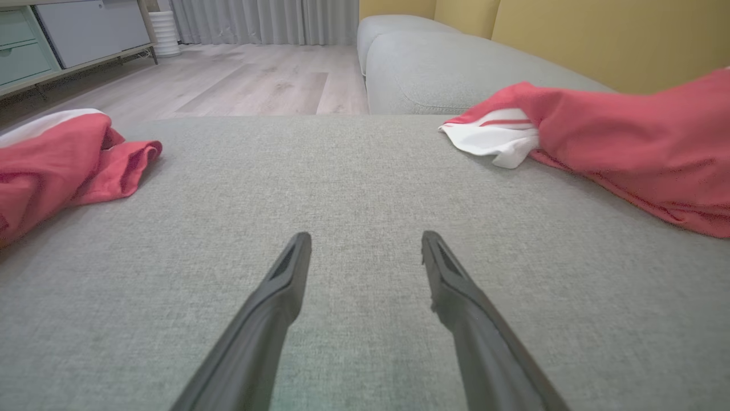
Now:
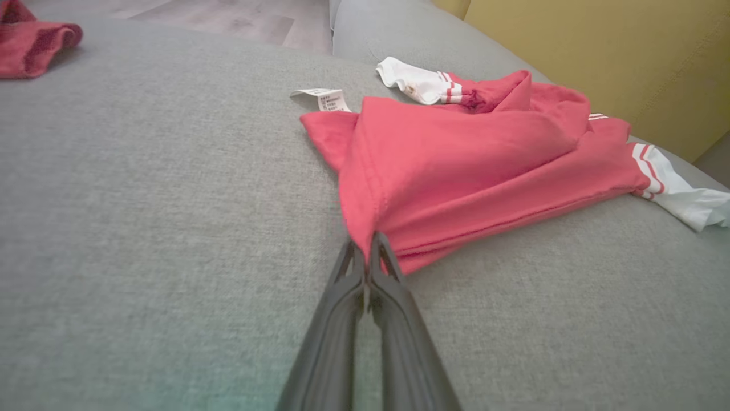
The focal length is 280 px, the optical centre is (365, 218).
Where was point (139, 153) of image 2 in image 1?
[223, 263]
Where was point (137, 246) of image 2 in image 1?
hidden
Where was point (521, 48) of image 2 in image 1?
[560, 55]
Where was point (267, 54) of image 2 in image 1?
[316, 130]
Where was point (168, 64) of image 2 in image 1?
[234, 161]
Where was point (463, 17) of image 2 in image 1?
[490, 36]
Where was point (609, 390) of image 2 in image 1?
out of view
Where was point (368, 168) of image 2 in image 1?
hidden
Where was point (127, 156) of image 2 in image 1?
[213, 267]
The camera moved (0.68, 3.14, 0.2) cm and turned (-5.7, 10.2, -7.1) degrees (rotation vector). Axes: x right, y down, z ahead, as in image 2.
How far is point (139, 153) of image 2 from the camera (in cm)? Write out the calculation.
Match in image 1: (223, 263)
Lens distortion: small
Corrected for the turn = (223, 263) rotated by (5.7, -10.2, 7.1) degrees = (152, 215)
Parallax in y = 215 - 153 = 62 px
Pixels from centre = 215 - 218 = -3 px
Depth = (focal length * move down - pixels from centre * move ahead) / parallax = (280 * 3.14 - (-3) * 0.2) / 62 = (879.2 - (-0.6)) / 62 = 879.8 / 62 = 14.2 cm
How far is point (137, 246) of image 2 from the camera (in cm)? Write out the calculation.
Match in image 1: hidden, so can't triangulate
Depth ~ 10.8 cm
